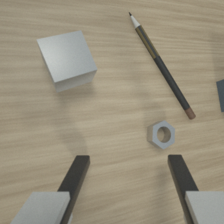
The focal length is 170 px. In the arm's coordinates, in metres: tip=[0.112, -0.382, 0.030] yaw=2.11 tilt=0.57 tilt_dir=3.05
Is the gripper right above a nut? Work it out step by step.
Nut: at (167, 135)
Going straight down, the gripper lands at: (122, 156)
Error right in the picture ≈ 0.049 m
Error up in the picture ≈ 0.021 m
Picture right, in the arm's axes = (cos(yaw), sin(yaw)) = (cos(2.11), sin(2.11)) = (-0.513, 0.858)
Picture up, in the arm's axes = (-sin(yaw), cos(yaw)) = (-0.858, -0.513)
Move = error right * picture right + error up * picture up = 0.049 * (-0.513, 0.858) + 0.021 * (-0.858, -0.513) = (-0.043, 0.031) m
Target = tip + move = (0.112, -0.382) + (-0.043, 0.031) = (0.069, -0.351) m
Length of the move = sqrt((-0.043)^2 + 0.031^2) = 0.053 m
Lined up (within 0.02 m)? 0.053 >= 0.02, so no
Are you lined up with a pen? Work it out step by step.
Pen: at (163, 69)
Going straight down, the gripper lands at: (122, 156)
Error right in the picture ≈ 0.046 m
Error up in the picture ≈ 0.094 m
Picture right, in the arm's axes = (cos(yaw), sin(yaw)) = (cos(2.11), sin(2.11)) = (-0.513, 0.858)
Picture up, in the arm's axes = (-sin(yaw), cos(yaw)) = (-0.858, -0.513)
Move = error right * picture right + error up * picture up = 0.046 * (-0.513, 0.858) + 0.094 * (-0.858, -0.513) = (-0.104, -0.009) m
Target = tip + move = (0.112, -0.382) + (-0.104, -0.009) = (0.008, -0.391) m
Length of the move = sqrt((-0.104)^2 + (-0.009)^2) = 0.104 m
Lined up (within 0.02 m)? 0.104 >= 0.02, so no
